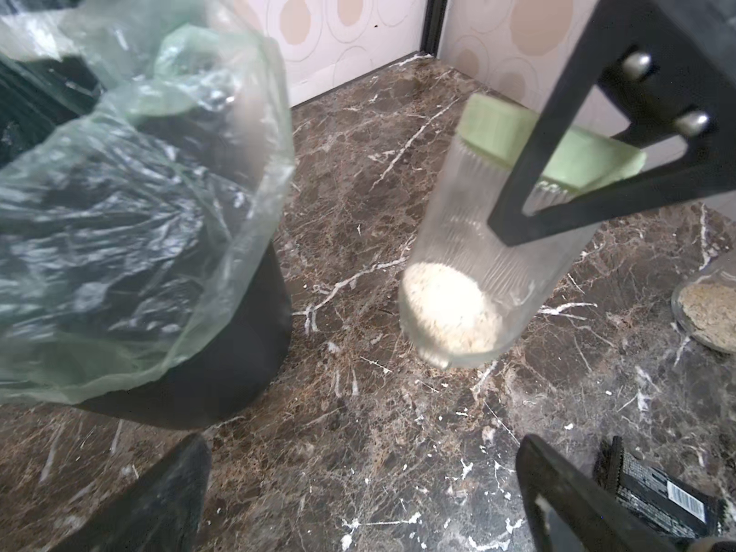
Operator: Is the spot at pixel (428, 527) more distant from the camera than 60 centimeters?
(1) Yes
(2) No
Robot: (2)
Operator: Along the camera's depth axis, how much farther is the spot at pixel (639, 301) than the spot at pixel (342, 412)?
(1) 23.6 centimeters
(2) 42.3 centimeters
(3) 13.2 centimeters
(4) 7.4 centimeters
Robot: (4)
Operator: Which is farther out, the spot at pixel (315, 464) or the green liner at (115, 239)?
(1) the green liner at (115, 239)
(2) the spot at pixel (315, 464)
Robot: (2)
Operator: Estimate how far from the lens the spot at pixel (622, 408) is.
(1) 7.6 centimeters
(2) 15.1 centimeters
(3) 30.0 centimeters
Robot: (3)
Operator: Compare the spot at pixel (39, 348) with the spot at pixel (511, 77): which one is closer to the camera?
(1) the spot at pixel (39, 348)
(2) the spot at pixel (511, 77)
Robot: (1)
